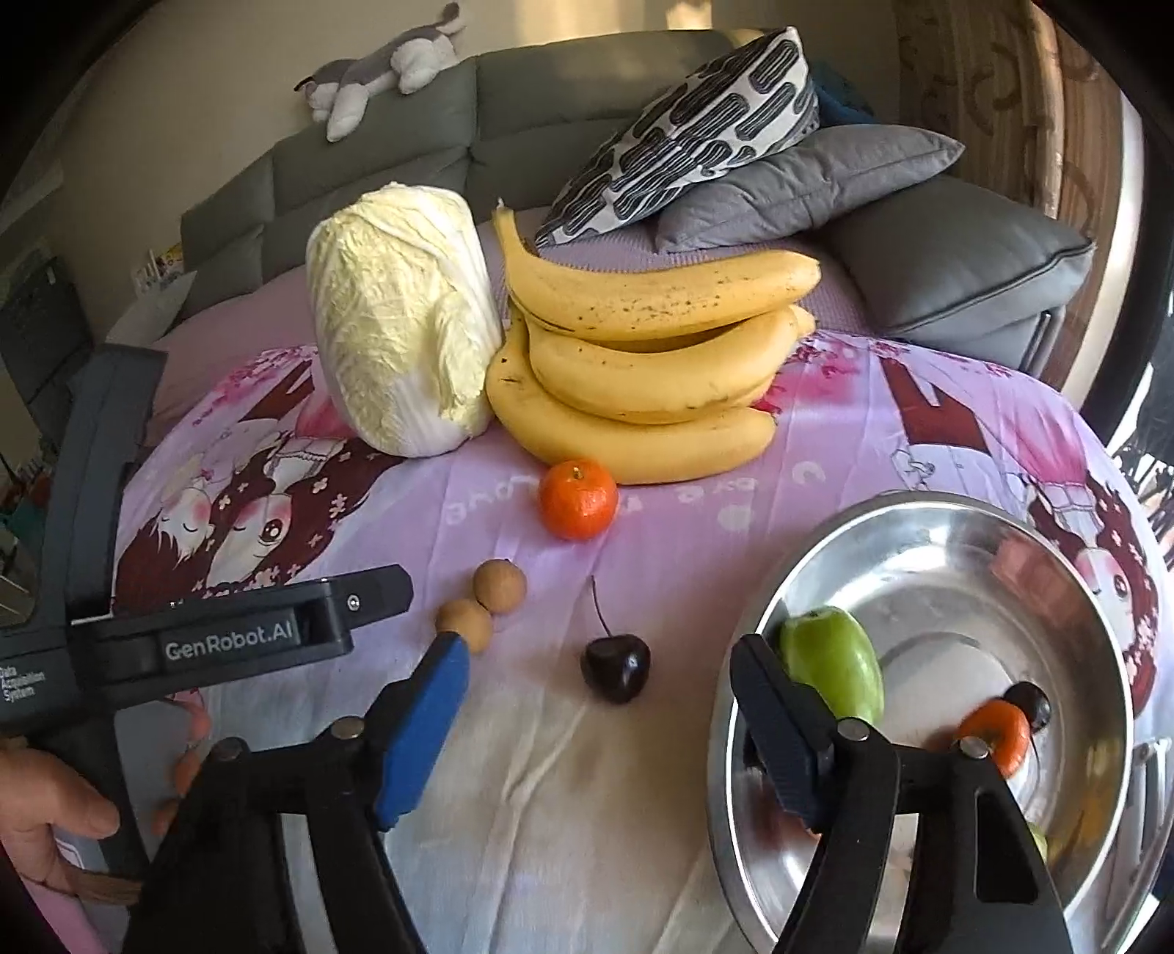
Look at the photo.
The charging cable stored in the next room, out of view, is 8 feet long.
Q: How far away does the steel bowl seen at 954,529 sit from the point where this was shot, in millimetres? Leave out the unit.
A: 174
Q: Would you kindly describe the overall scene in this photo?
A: The photo shows a table with a pink and purple illustrated cloth, on which various fruits and a vegetable are laid out beside a shiny metal dish. A grey sofa with cushions stands behind the table. Dark gripper parts appear in the foreground, and a person's hand is visible at the left edge.
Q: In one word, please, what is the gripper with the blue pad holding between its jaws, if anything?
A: Nothing
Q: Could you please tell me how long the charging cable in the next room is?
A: The charging cable is 8 feet long.
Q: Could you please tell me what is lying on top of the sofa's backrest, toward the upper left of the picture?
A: It is a grey and white stuffed toy animal.
